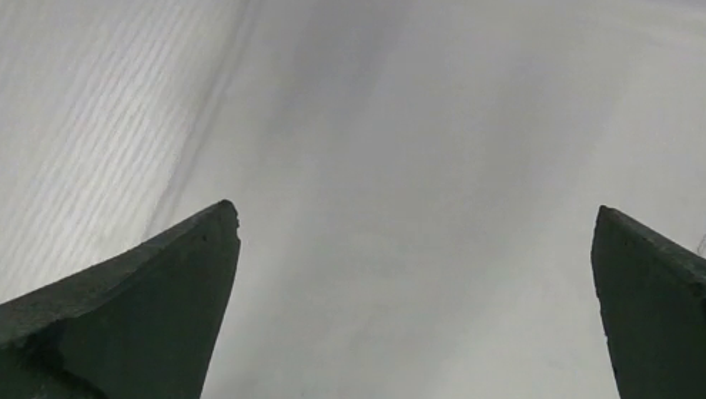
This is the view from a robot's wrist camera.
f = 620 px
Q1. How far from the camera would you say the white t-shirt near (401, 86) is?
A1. About 9.9 inches

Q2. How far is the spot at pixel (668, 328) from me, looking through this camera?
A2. About 4.0 inches

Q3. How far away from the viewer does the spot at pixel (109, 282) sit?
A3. About 4.0 inches

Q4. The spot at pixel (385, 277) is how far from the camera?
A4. About 10.6 inches

